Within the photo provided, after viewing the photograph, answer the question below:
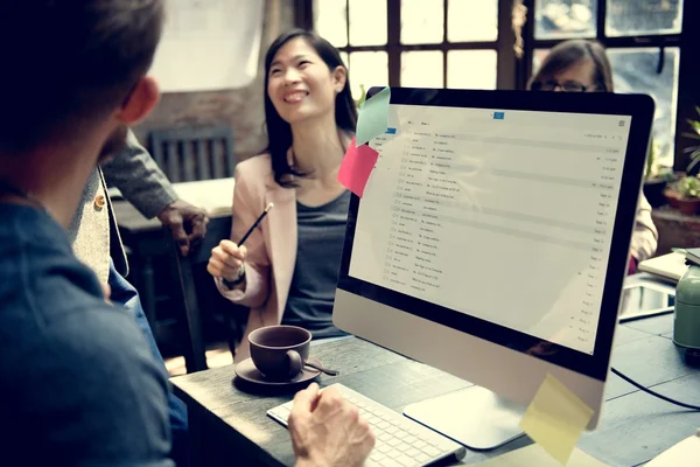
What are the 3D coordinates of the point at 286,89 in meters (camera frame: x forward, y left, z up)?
(2.07, 0.17, 0.38)

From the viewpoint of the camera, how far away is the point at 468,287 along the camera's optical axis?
1045 mm

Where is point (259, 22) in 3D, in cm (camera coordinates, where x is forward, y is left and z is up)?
(480, 55, 128)

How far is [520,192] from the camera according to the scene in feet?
3.28

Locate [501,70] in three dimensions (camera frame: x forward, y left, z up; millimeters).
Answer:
(3355, -643, 692)

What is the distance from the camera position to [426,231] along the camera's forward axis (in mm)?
1104

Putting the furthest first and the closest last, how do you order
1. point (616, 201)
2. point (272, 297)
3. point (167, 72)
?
1. point (167, 72)
2. point (272, 297)
3. point (616, 201)

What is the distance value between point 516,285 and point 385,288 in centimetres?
23

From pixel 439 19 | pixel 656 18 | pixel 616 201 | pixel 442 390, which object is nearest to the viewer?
pixel 616 201

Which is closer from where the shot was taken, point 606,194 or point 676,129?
point 606,194

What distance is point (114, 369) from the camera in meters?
0.59

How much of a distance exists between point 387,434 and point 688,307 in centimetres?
61

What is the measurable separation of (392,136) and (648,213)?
102cm

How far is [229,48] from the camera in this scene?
15.5ft

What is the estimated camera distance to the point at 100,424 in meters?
0.58

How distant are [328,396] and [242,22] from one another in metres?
4.10

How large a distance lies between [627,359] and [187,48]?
380 cm

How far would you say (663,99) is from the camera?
9.26ft

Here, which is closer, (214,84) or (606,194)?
(606,194)

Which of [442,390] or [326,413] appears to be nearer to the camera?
[326,413]

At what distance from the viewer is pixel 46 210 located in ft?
2.12

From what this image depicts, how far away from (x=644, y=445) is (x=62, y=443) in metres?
0.74

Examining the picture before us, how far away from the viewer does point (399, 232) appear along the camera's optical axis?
114cm
